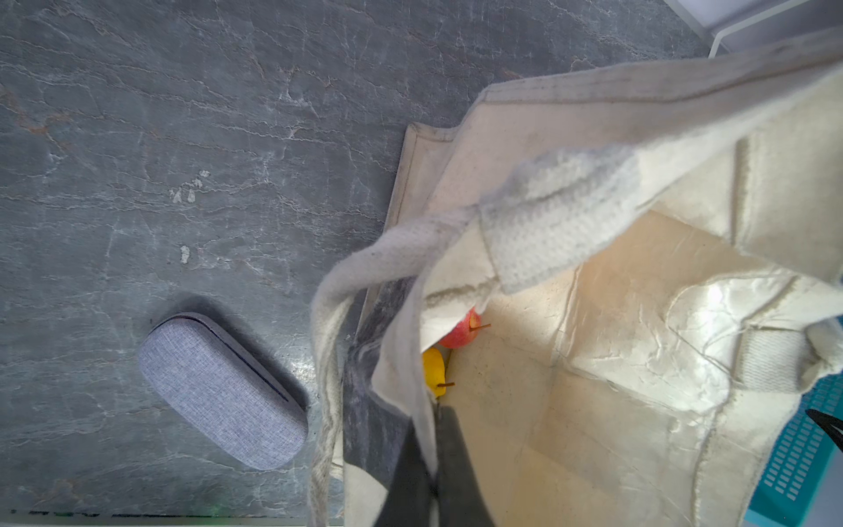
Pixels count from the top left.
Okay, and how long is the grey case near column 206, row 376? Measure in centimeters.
The overall length of the grey case near column 206, row 376 works out to 15.9cm.
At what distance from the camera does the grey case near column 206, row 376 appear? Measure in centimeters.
The grey case near column 206, row 376 is at a depth of 24.6cm.
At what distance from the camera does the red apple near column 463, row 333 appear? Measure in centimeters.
The range from the camera to the red apple near column 463, row 333 is 32.0cm.
